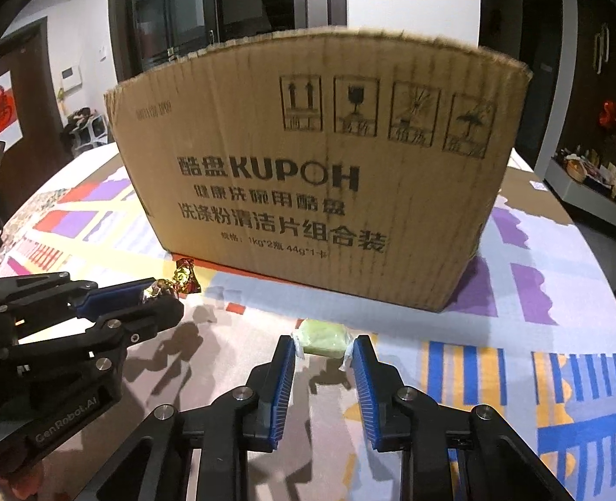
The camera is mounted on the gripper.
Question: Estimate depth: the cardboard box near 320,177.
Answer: Approx. 11.5 centimetres

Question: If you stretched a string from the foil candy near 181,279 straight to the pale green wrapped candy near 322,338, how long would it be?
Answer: Approx. 9.0 centimetres

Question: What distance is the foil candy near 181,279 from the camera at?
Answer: Approx. 14.7 centimetres

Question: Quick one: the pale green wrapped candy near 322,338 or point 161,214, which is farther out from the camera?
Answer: Point 161,214

